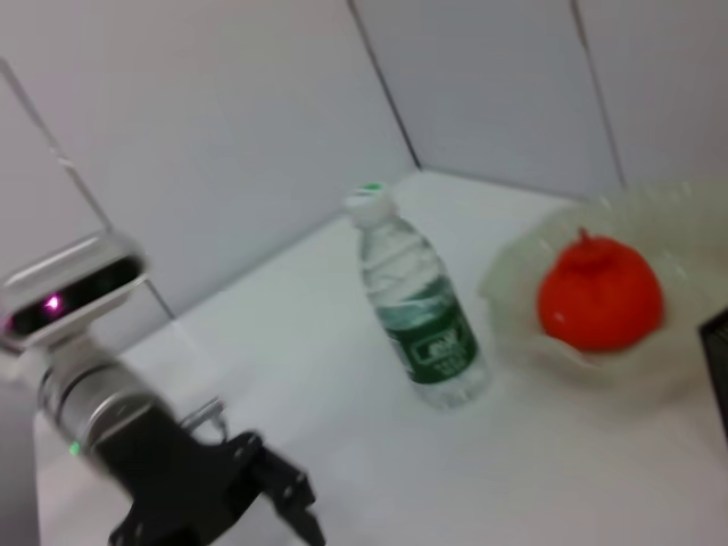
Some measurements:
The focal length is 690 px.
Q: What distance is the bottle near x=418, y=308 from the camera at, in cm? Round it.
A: 48 centimeters
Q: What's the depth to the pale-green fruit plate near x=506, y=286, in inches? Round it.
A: 22 inches
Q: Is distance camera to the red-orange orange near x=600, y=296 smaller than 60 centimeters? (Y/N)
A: Y
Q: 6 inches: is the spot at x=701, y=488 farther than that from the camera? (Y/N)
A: Y
